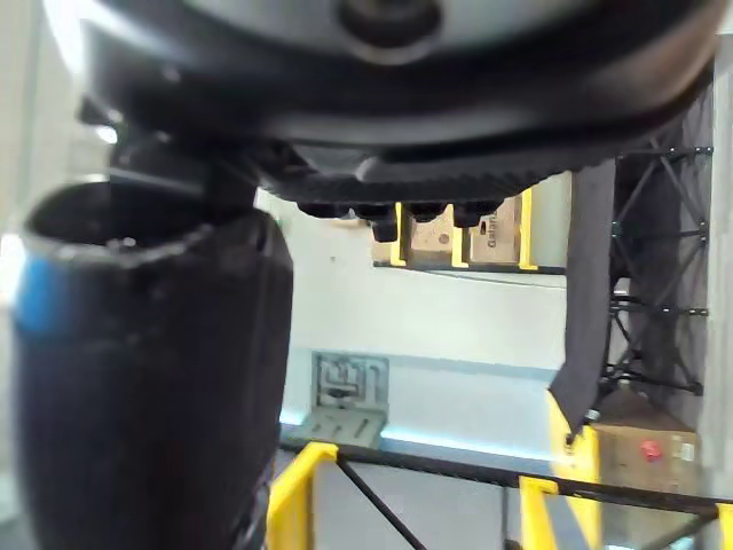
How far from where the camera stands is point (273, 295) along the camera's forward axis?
0.06m

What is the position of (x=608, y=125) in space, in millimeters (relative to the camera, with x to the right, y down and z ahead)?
(35, -24, 52)

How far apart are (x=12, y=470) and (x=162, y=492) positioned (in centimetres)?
1.8

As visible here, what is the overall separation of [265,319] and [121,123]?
0.124ft

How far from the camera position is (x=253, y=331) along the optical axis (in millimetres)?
60

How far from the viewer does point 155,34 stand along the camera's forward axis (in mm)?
45

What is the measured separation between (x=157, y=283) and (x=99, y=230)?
13 mm

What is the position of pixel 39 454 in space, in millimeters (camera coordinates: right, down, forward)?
(-41, 21, 42)

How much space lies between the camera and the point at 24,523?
0.138ft

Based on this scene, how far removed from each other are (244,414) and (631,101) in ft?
0.26

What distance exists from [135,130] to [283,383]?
0.171 feet

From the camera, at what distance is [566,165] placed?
60mm

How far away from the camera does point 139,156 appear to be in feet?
0.17

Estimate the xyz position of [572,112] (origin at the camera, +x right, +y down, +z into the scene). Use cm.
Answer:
(2.9, -2.5, 5.0)

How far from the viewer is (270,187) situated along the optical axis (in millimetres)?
69

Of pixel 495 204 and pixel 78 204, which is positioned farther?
pixel 495 204

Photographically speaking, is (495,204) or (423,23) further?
(495,204)

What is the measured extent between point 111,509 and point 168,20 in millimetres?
64

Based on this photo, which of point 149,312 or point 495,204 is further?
point 495,204

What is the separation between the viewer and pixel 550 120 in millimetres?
51

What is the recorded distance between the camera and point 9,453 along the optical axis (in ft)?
0.14
